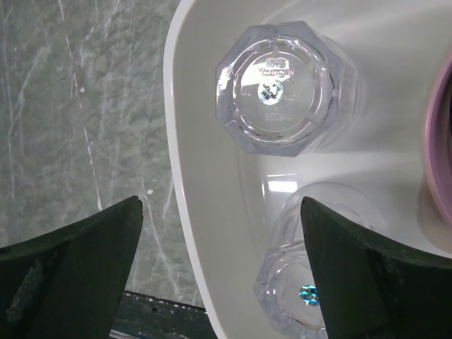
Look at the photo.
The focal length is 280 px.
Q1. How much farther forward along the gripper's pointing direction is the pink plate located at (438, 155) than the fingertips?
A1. 27 millimetres

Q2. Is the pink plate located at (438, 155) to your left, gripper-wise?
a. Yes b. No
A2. b.

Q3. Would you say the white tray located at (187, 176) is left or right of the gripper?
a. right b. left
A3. b.

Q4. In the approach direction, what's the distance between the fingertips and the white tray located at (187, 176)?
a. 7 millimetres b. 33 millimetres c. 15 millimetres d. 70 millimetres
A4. b.

